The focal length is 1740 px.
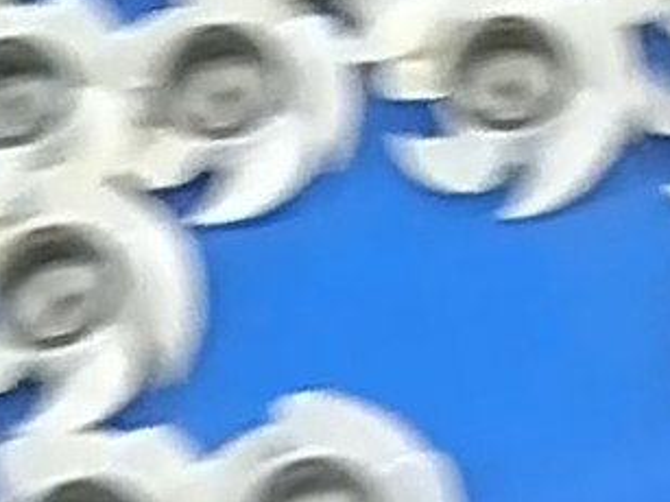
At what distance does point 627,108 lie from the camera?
310mm

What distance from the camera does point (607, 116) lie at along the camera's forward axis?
309 millimetres

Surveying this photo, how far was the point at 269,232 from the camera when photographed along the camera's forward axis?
0.321m

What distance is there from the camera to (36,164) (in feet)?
1.038

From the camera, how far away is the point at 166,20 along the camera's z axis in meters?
0.320

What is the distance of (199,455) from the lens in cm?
29.8

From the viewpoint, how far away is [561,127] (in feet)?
1.009

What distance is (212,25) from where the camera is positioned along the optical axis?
1.044ft

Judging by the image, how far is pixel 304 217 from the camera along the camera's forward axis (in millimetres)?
322
